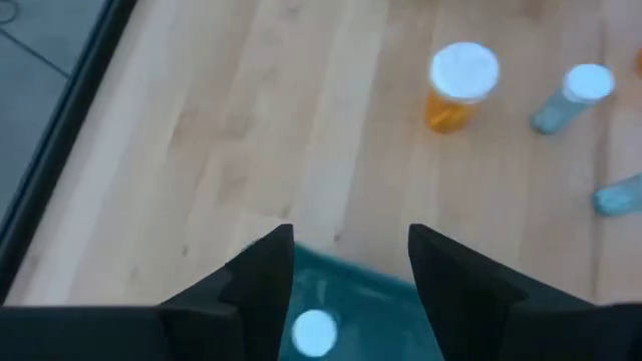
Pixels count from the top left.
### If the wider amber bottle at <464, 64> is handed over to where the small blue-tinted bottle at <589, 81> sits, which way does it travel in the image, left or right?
right

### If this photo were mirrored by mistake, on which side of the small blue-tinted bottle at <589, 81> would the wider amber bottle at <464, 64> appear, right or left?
right

